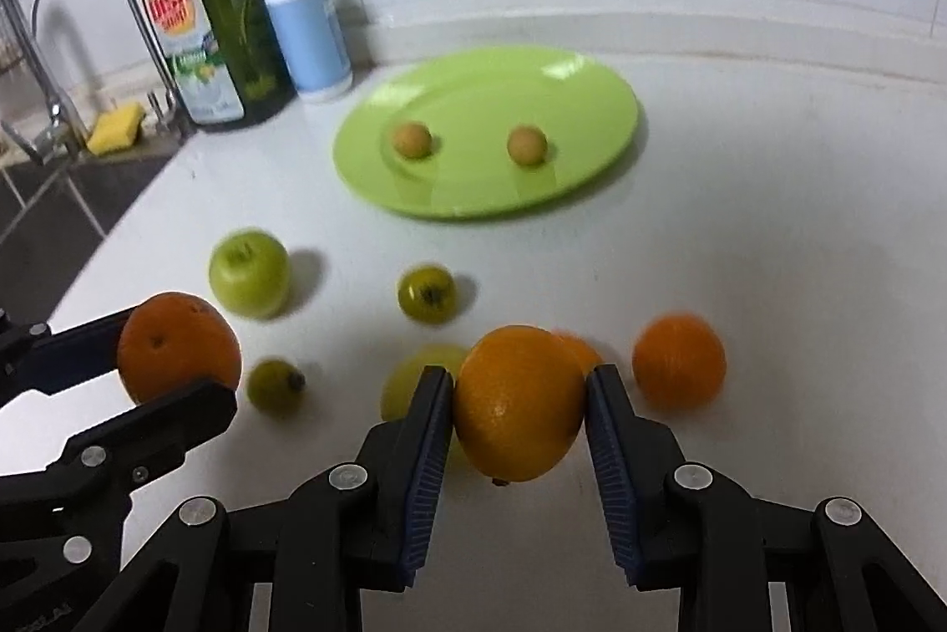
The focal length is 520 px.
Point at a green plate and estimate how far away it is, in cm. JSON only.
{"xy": [471, 97], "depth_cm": 41.2}
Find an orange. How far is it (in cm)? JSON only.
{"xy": [174, 338], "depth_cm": 12.2}
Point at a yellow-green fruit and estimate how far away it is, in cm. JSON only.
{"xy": [276, 384], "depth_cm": 21.2}
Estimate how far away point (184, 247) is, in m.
0.329
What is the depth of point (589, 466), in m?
0.194
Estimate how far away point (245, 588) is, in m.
0.061
